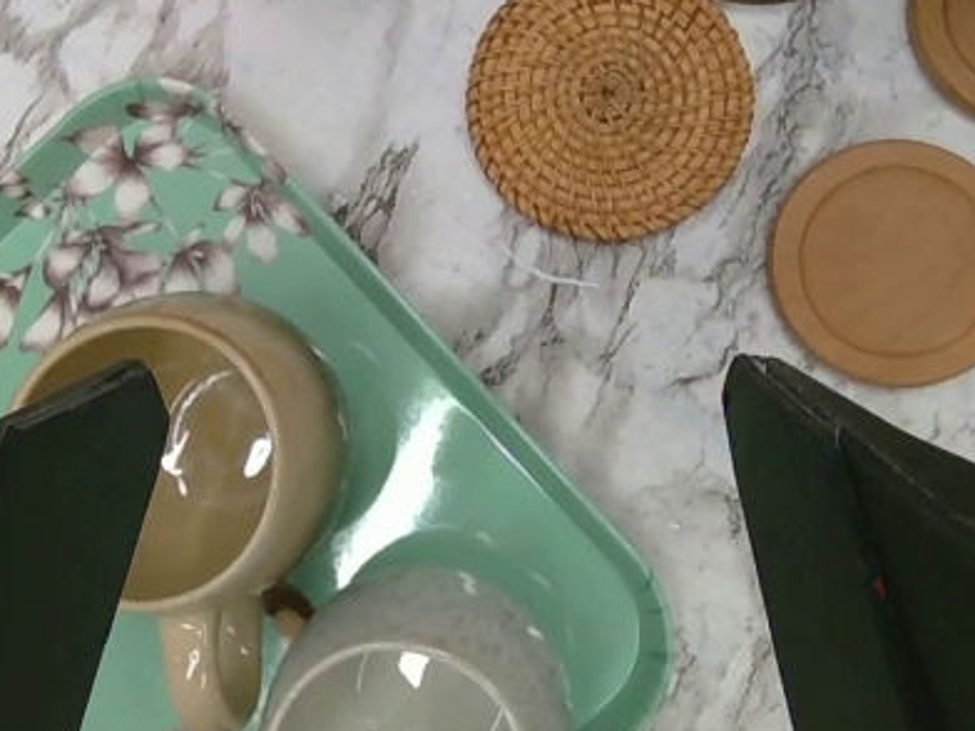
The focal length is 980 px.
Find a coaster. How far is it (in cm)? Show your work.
Position in the image: (610, 78)
Edges: (468, 103), (752, 103)
Size in pixels = 752 - 468 = 284 px
Real size ≈ 10.6 cm
Depth = focal length * real size / size in pixels = 980 * 10.6 / 284 = 36.6 cm
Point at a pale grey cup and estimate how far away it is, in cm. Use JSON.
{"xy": [416, 712], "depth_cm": 34.3}
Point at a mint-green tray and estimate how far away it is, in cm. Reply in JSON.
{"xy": [150, 195], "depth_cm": 38.0}
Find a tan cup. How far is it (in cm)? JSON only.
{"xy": [249, 471], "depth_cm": 35.0}
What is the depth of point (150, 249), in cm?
37.7
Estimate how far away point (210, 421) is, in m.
0.355
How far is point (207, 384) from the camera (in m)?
0.356
